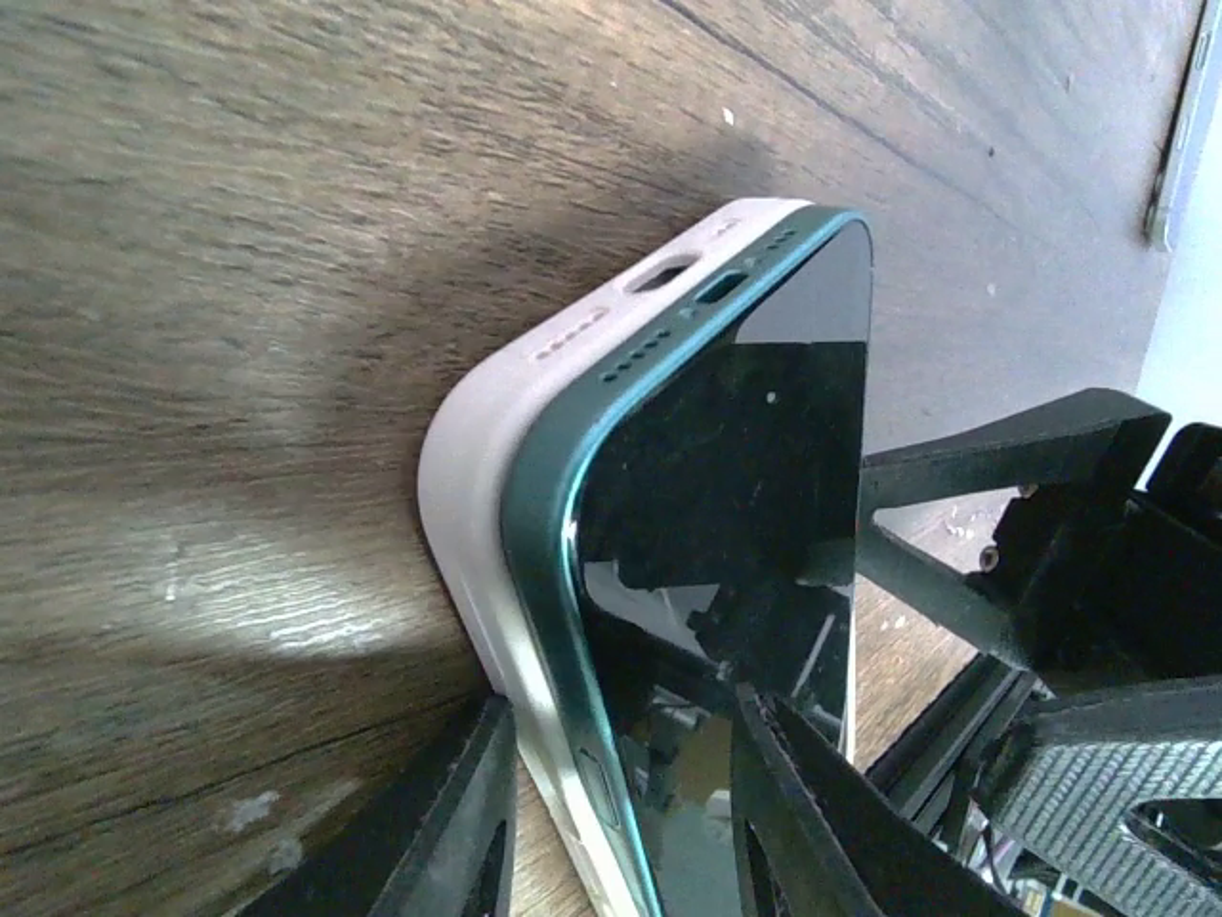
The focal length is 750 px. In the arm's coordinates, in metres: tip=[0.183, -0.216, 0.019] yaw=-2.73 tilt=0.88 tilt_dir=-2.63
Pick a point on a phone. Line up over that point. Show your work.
Phone: pixel (659, 478)
Going straight down, the gripper lands at: (623, 737)
Gap right in the image: about -0.001 m
Gap up in the image: about 0.038 m
Image right, in the arm's axes = (cos(yaw), sin(yaw)) = (cos(-2.73), sin(-2.73)) = (-0.916, -0.400)
Image up, in the arm's axes = (-sin(yaw), cos(yaw)) = (0.400, -0.916)
Move = gap right * image right + gap up * image up = -0.001 * (-0.916, -0.400) + 0.038 * (0.400, -0.916) = (0.016, -0.034) m
Goal = tip + move = (0.183, -0.216) + (0.016, -0.034) = (0.199, -0.250) m
Distance to move = sqrt(0.016^2 + (-0.034)^2) = 0.038 m
Lined up to begin with (within 0.02 m)? 0.038 >= 0.02, so no
